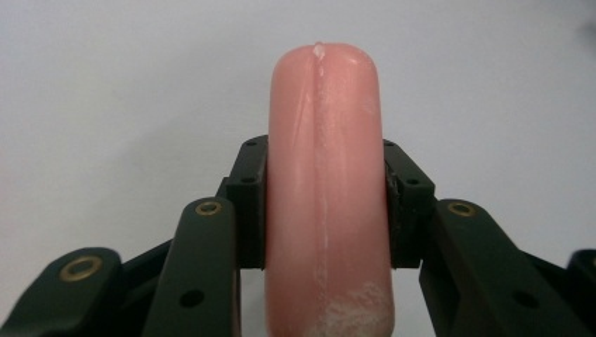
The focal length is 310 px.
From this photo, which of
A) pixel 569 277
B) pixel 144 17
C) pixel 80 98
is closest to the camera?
pixel 569 277

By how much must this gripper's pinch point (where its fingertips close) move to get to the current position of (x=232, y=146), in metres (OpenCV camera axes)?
(-0.042, -0.008, 0.064)

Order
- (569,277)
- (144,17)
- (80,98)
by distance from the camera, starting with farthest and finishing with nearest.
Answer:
(144,17), (80,98), (569,277)

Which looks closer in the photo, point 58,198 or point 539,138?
point 58,198

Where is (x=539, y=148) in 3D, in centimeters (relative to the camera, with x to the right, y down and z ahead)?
(15.8, -1.4, 19.8)

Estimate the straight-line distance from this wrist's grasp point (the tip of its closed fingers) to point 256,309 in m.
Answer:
0.086

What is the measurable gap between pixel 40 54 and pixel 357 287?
216 mm

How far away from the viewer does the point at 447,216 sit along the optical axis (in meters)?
0.073

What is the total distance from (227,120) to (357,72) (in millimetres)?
106

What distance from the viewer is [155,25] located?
192mm

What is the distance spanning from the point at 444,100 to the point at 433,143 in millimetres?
34

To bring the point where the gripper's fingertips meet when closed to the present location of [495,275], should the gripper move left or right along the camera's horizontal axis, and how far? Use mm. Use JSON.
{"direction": "right", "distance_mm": 31}

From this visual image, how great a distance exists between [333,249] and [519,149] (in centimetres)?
18.4

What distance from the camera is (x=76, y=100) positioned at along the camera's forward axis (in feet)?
0.556

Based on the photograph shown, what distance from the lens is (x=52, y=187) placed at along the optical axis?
0.153 m

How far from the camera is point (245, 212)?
3.21 inches

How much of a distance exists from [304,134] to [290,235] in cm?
2.7

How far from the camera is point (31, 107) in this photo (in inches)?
6.49

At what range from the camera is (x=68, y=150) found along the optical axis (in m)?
0.160

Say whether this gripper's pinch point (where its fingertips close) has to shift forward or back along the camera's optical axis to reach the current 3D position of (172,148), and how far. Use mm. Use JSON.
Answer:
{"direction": "forward", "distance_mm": 60}

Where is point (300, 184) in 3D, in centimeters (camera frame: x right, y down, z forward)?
(0.0, 0.4, 8.0)

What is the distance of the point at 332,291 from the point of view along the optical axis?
0.071m

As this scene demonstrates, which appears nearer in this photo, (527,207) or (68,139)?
(68,139)

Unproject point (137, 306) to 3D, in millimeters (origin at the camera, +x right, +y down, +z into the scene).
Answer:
(-34, 29, 63)

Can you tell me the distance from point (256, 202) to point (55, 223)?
5.04 inches

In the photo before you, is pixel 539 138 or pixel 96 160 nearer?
pixel 96 160

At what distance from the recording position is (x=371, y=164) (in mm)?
84
